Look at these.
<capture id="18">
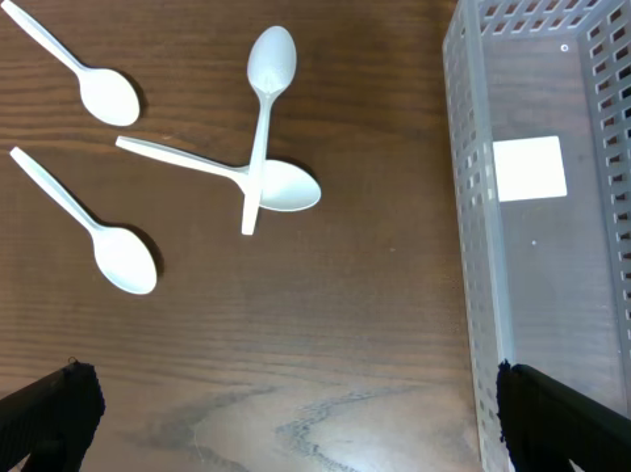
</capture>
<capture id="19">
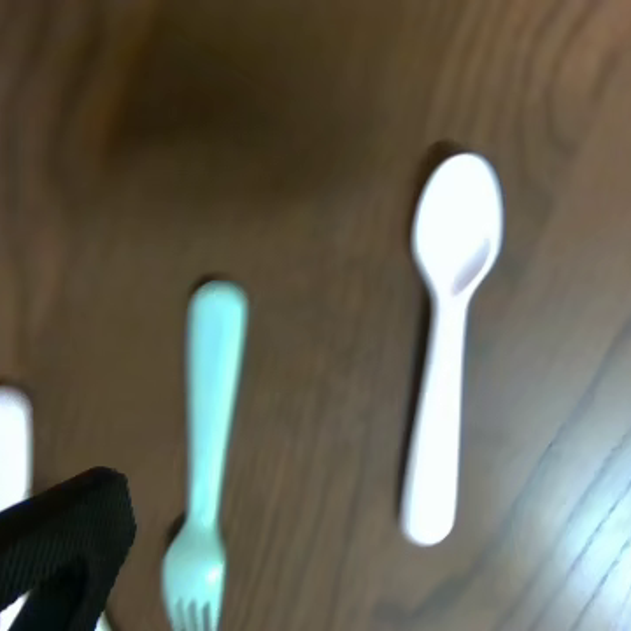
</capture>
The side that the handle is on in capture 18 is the left.
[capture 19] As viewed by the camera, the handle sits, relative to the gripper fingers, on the right.
